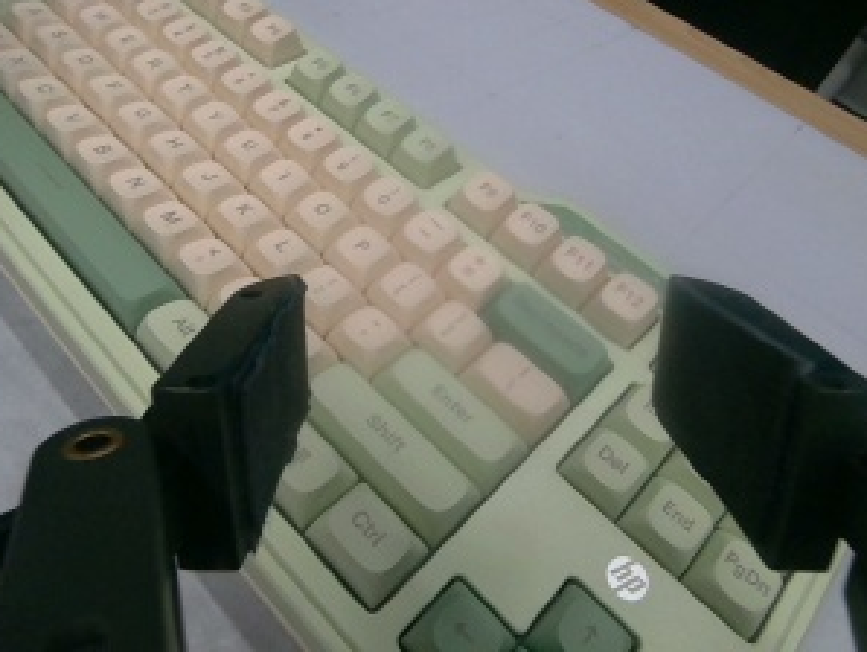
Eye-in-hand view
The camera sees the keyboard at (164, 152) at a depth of 20.1 centimetres.
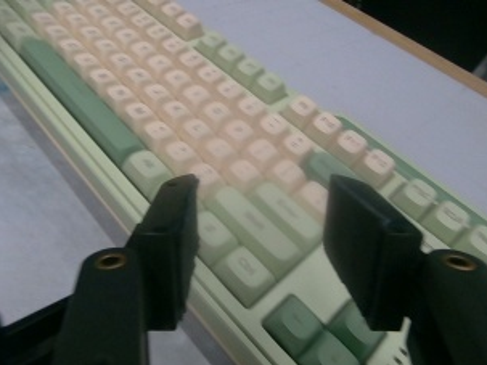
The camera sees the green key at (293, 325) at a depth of 13.5 centimetres.
